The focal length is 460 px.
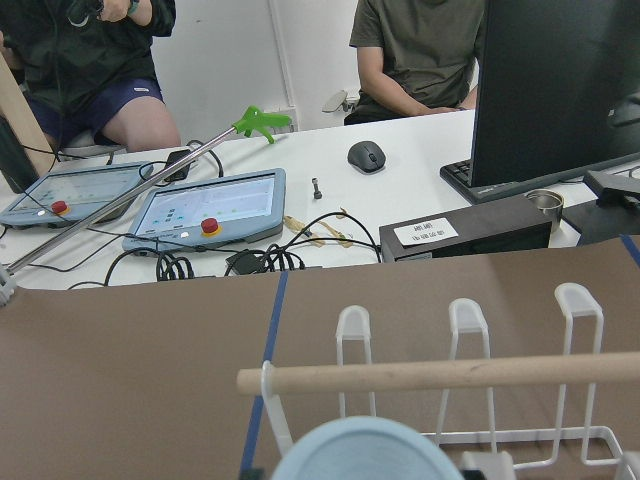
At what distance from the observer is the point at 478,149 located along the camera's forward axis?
0.575 m

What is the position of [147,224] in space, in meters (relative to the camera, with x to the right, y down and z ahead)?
(-0.332, -0.027, 0.883)

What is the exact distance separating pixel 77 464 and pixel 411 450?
0.388 m

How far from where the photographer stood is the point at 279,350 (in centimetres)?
48.0

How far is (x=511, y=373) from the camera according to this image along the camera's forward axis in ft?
0.711

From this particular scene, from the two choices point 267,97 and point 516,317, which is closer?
point 516,317

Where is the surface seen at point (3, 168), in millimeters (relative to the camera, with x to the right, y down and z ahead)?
(-779, -172, 1129)

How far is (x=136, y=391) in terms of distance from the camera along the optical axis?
465 millimetres

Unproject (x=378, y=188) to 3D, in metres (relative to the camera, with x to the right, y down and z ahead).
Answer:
(0.113, -0.099, 0.912)

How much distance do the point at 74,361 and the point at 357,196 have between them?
562 mm

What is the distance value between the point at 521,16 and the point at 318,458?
0.499m

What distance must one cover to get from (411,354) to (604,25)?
1.359 feet

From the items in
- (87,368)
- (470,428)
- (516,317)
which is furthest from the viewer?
(87,368)

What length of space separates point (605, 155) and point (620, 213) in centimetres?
10.5

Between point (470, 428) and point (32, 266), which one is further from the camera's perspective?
point (32, 266)

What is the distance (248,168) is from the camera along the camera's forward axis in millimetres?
1071

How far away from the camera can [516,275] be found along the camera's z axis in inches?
20.18

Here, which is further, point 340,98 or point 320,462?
point 340,98

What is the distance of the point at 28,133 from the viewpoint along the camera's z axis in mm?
1199

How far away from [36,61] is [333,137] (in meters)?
0.944

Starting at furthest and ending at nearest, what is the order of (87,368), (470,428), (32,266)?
(32,266) → (87,368) → (470,428)

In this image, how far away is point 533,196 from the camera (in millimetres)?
716

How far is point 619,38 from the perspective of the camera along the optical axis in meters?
0.515
